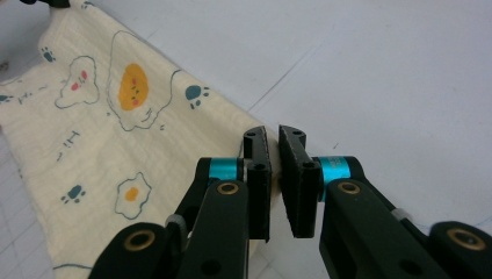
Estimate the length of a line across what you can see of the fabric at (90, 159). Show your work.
Physical size ≈ 14.5 cm
Endpoints: (43, 227), (163, 57)
Size in the image = sqrt((163 - 43)^2 + (227 - 57)^2) = 208 px
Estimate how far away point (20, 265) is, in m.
0.163
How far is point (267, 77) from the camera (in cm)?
18.1
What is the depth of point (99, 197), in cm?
17.2
